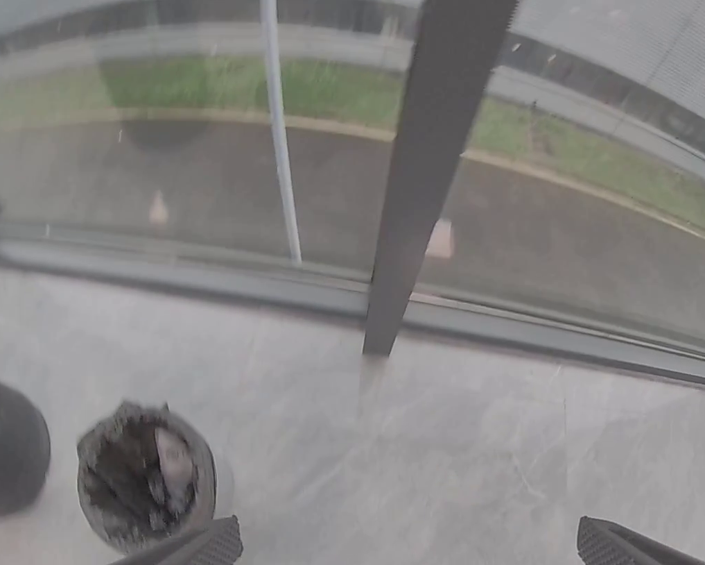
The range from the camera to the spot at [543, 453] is 70.8 cm.
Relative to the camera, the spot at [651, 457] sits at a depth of 69.2 cm.
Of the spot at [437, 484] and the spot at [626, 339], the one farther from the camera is the spot at [626, 339].
